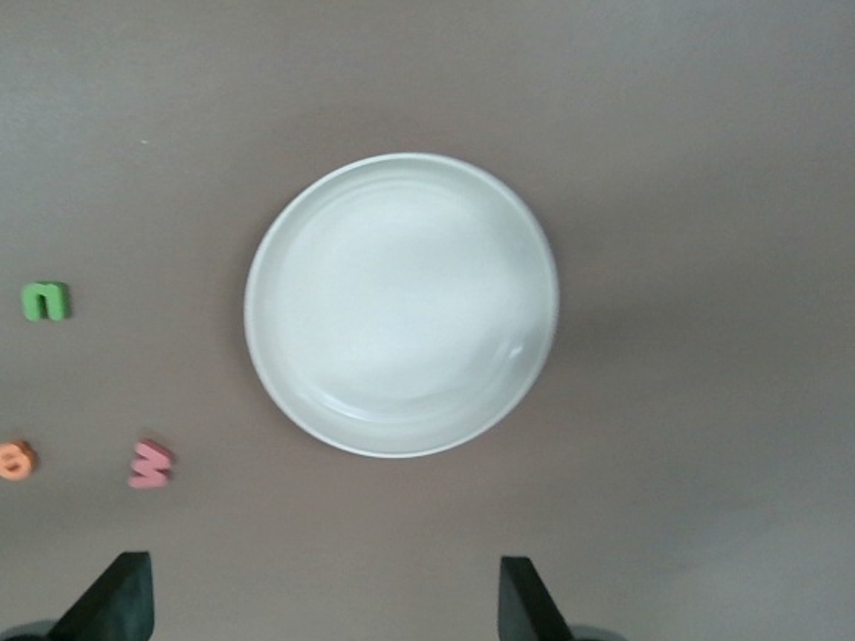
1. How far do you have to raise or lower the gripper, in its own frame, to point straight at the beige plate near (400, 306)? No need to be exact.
7cm up
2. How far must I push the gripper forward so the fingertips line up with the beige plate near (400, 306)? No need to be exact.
24cm
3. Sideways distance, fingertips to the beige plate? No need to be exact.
3cm right
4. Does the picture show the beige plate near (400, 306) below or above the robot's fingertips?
above
